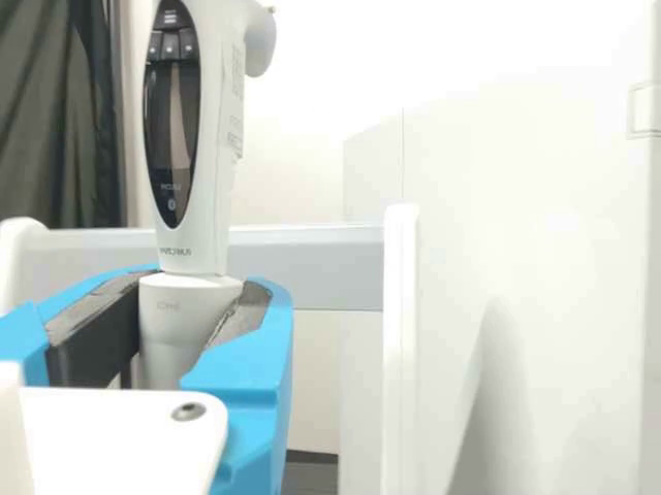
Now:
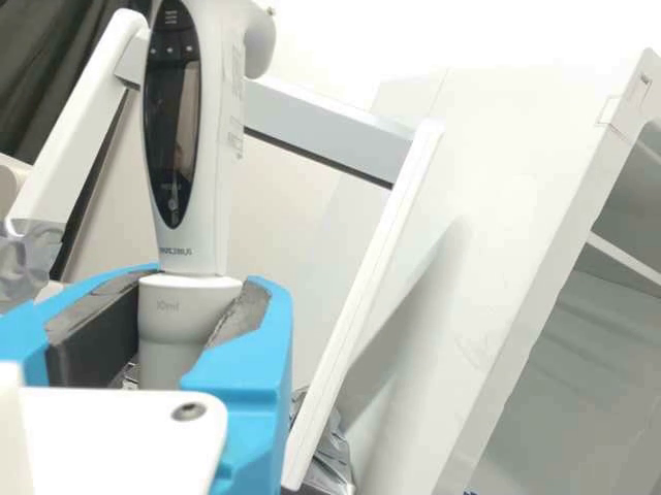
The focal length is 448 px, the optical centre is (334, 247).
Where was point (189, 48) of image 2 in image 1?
moved
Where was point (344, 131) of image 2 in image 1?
[295, 263]
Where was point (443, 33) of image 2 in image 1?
[399, 42]
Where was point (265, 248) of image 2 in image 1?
[312, 329]
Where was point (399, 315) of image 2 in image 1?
[470, 447]
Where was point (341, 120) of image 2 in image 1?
[286, 250]
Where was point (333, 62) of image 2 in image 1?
[302, 120]
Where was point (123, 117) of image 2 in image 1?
hidden
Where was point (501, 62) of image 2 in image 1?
[460, 81]
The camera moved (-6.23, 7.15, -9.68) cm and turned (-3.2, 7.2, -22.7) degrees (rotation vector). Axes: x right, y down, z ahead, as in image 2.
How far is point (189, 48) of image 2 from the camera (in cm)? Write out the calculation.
Same point in image 1: it moved, so can't triangulate
Depth by eye ~ 11.1 cm
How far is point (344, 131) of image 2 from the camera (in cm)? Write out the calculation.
Same point in image 1: (295, 263)
Lens distortion: small
With the camera's turn undone = (295, 263) rotated by (3.2, -7.2, 22.7) degrees = (240, 211)
Parallax in x = 240 - 344 = -104 px
Pixels from centre = 240 - 334 = -94 px
Depth = (focal length * move right - pixels from centre * move ahead) / parallax = (448 * (-6.23) - (-94) * (-9.68)) / (-104) = (-2791.04 - 909.92) / (-104) = -3700.96 / (-104) = 35.6 cm
